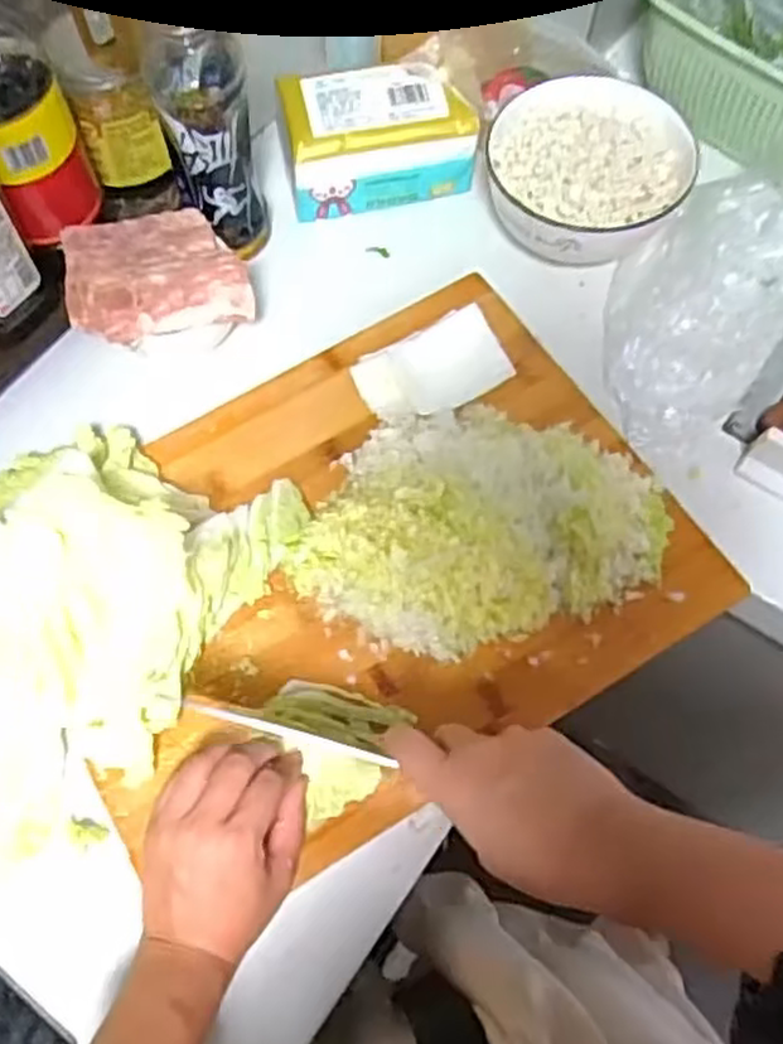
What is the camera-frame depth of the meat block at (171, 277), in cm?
61.7
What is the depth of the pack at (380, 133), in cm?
69.0
